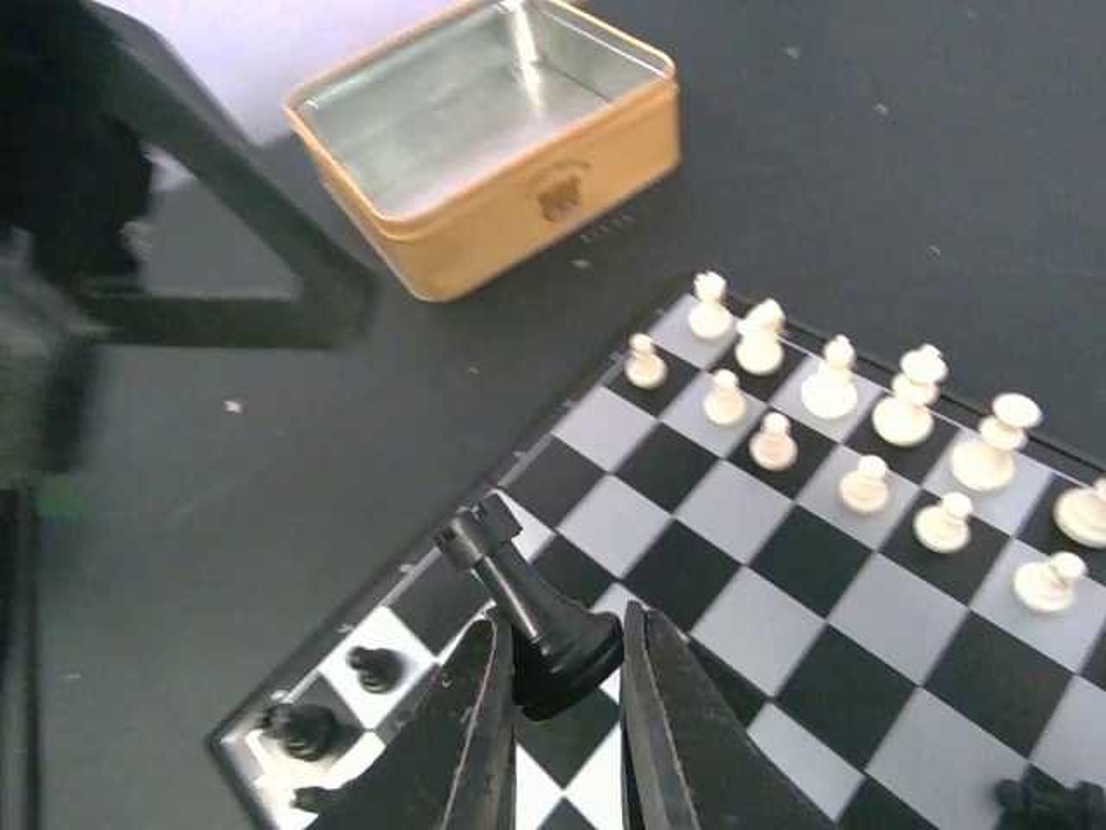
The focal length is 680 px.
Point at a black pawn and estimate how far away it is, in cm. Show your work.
Position in the image: (377, 666)
Edges: (374, 649), (374, 692)
Apparent span = 692 − 649 = 43 px
Real span ≈ 1.5 cm
Depth = focal length × real span ÷ apparent span = 680 × 1.5 ÷ 43 = 23.7 cm
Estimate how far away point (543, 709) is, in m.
0.093
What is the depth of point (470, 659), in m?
0.076
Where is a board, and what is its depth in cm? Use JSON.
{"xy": [885, 666], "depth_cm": 21.0}
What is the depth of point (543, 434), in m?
0.288
